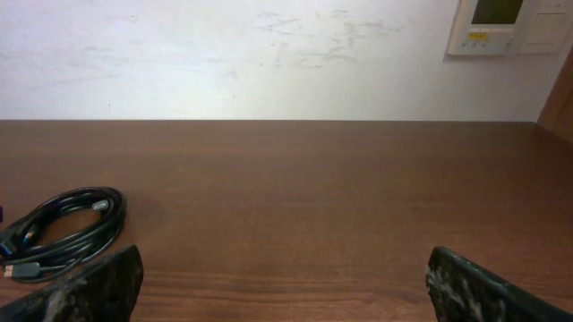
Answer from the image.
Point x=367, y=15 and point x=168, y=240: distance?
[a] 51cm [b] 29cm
a
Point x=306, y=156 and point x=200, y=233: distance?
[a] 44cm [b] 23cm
b
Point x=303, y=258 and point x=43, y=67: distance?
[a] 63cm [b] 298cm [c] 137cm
a
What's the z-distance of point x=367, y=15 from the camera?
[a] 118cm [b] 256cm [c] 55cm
c
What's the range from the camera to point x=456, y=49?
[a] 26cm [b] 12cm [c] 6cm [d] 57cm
d
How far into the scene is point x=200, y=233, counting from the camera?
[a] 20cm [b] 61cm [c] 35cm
c
